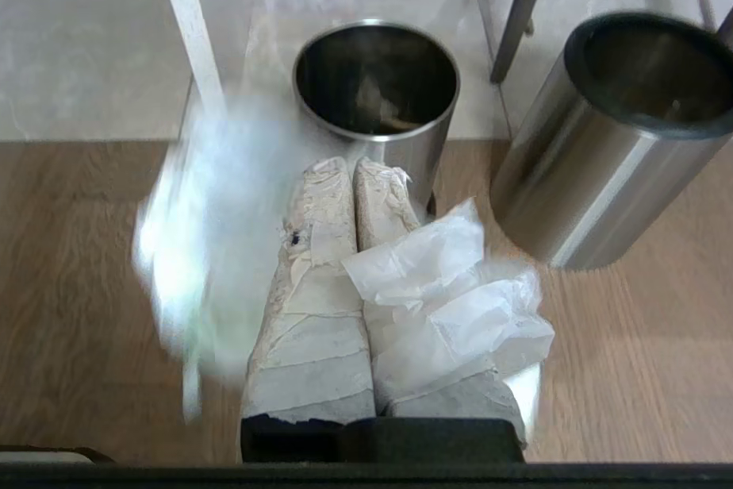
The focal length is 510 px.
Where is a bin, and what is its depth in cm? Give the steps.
Pixel: (647, 98)
Opposite edges: (548, 76), (676, 195)
Apparent size = √((676 − 548)² + (195 − 76)²) = 175 px
True size ≈ 21.7 cm
Depth = focal length × true size / apparent size = 510 × 21.7 / 175 = 63.2 cm
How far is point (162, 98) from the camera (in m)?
1.02
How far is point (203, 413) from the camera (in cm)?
70.4
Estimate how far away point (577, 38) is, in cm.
62.5
